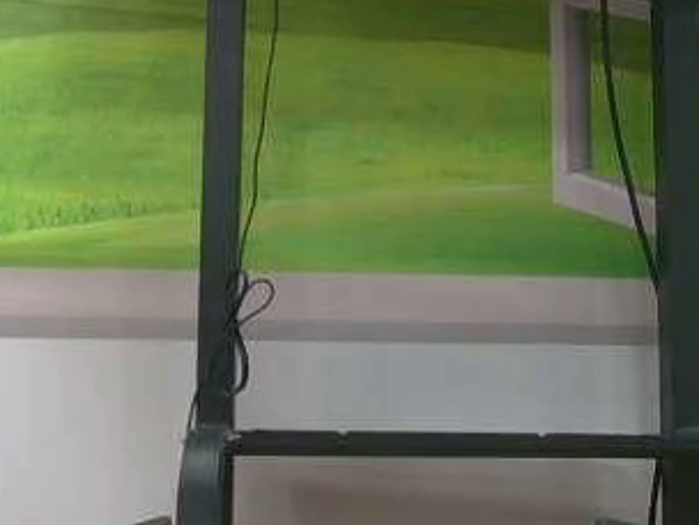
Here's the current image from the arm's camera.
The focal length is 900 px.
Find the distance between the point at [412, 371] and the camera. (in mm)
1106 mm
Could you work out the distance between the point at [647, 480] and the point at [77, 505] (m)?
0.699 m
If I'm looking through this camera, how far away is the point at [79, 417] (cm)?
106.3 cm
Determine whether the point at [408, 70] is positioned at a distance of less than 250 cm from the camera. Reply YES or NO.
YES
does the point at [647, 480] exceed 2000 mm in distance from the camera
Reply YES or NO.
NO
